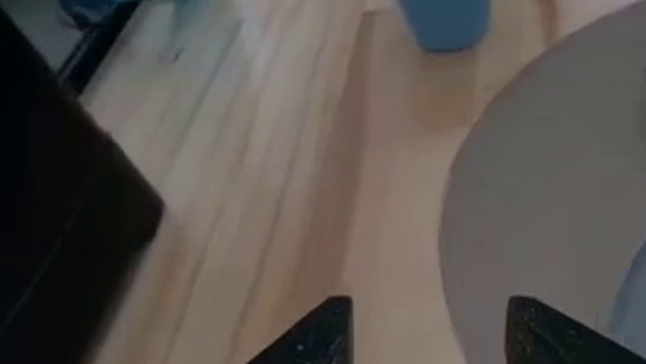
Which object lies further away from the lens, the spot at pixel (x=392, y=151) or the spot at pixel (x=617, y=184)? Answer: I'd go with the spot at pixel (x=392, y=151).
Which is nearer to the camera, would you say: the spot at pixel (x=492, y=179) or the spot at pixel (x=429, y=333)? Answer: Pretty sure it's the spot at pixel (x=429, y=333).
How far away does the spot at pixel (x=6, y=262) sit from the point where this was shot? Answer: Around 31.3 centimetres.
